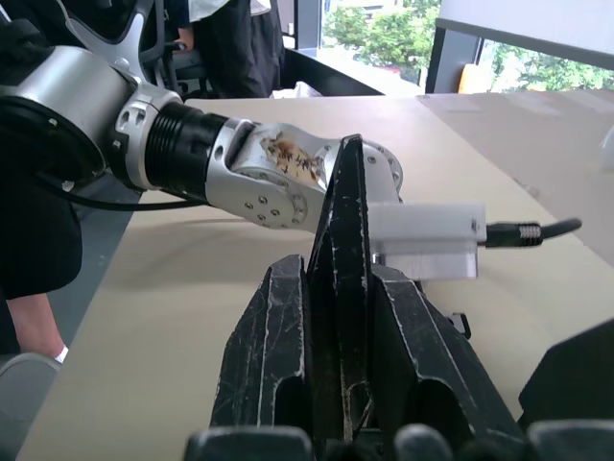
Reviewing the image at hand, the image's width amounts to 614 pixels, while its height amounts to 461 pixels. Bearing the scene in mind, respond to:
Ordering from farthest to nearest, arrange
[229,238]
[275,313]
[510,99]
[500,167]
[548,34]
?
[548,34] > [510,99] > [500,167] > [229,238] > [275,313]

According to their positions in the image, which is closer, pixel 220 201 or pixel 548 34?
pixel 220 201

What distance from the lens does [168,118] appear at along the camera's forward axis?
232 millimetres

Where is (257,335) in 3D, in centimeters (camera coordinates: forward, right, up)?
(6.4, -0.9, -1.9)

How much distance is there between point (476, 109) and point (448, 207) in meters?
0.525

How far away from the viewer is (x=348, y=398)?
8.0 cm

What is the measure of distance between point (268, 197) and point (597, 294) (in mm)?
224

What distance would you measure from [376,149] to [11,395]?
335mm

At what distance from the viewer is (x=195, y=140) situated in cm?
22.9

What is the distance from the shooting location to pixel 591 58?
763mm

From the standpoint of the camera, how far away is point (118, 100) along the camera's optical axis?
23.1 centimetres

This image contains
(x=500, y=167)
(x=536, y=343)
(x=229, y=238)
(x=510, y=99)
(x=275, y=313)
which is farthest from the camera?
(x=510, y=99)

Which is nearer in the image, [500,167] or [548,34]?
[500,167]

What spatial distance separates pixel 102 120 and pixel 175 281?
114 mm

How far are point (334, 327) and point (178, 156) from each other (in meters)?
0.184

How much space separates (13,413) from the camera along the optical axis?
0.935 feet

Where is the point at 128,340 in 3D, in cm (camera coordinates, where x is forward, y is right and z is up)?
(22.1, -10.7, -6.8)

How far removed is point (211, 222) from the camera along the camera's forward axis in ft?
1.053

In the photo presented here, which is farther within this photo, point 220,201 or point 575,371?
point 220,201

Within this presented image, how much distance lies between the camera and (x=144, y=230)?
0.308 meters

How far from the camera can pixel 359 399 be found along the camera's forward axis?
0.264 feet

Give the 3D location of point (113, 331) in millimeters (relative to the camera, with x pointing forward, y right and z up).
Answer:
(226, -118, -65)
